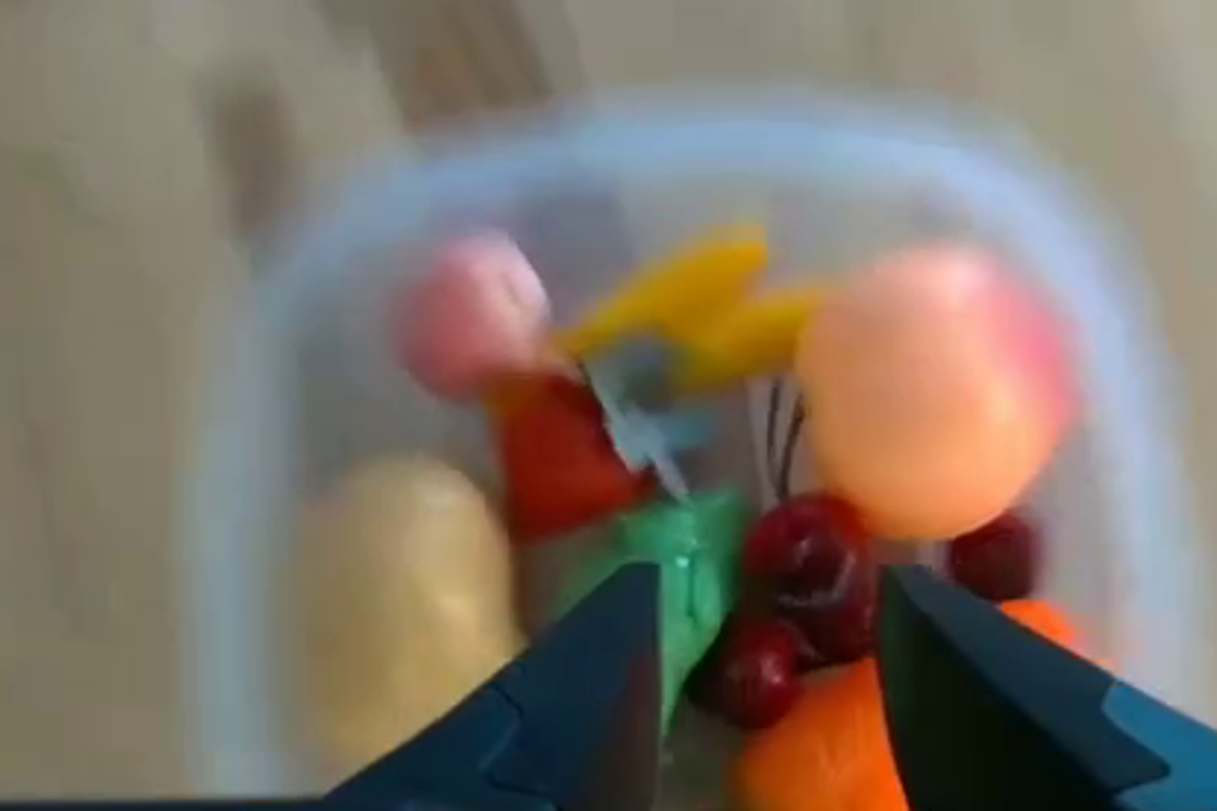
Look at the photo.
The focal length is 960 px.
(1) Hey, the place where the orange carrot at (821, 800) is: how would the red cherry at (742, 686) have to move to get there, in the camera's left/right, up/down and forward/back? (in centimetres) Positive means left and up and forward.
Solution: [-1.3, -1.7, -0.8]
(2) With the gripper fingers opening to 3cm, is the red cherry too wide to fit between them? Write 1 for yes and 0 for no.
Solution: 0
